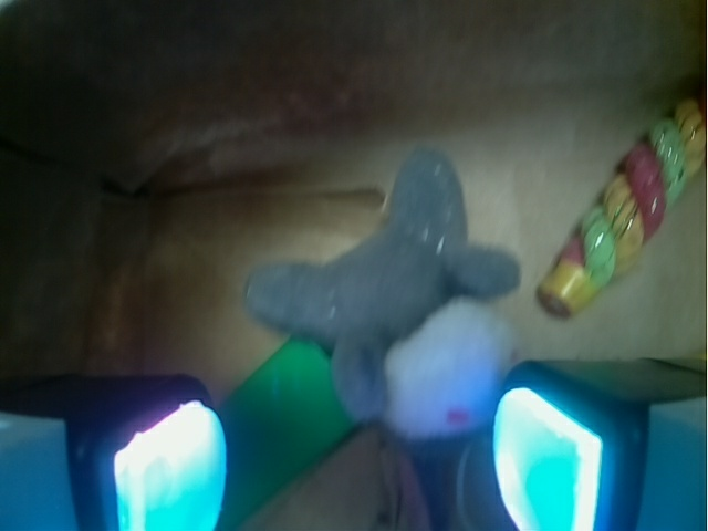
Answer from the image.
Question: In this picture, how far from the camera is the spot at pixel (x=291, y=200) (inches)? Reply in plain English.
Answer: Close to 4.7 inches.

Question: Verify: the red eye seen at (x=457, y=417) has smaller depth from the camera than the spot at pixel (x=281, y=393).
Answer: Yes

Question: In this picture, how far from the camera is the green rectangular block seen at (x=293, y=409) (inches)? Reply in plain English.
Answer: Depth: 3.9 inches.

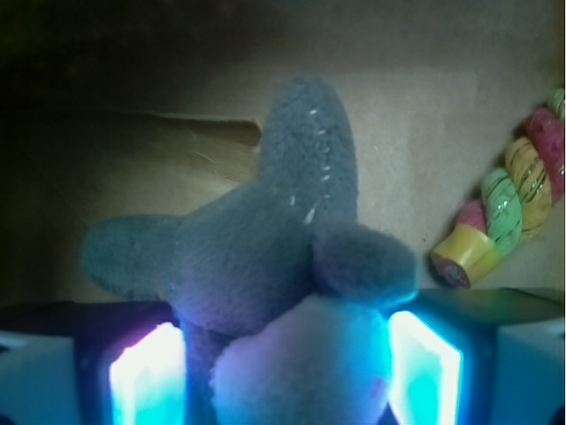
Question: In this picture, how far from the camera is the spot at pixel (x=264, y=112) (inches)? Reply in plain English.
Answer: Close to 3.1 inches.

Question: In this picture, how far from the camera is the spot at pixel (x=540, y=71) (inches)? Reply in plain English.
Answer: Depth: 2.9 inches.

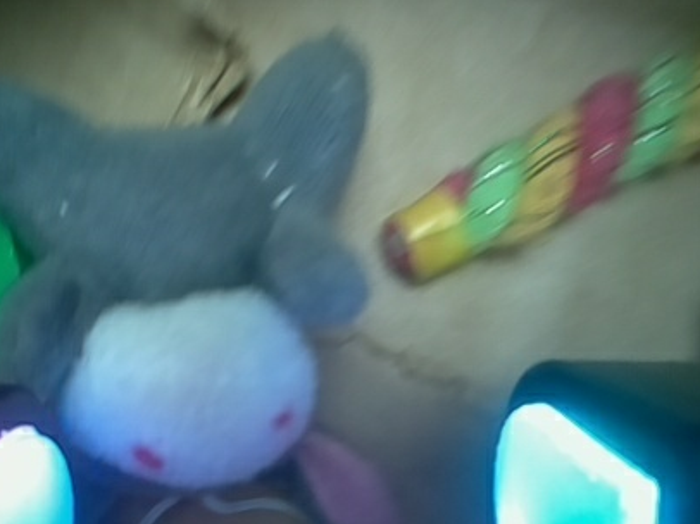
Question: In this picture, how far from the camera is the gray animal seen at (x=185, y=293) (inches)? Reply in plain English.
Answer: Close to 2.6 inches.

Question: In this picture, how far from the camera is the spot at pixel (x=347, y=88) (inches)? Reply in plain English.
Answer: Depth: 3.1 inches.

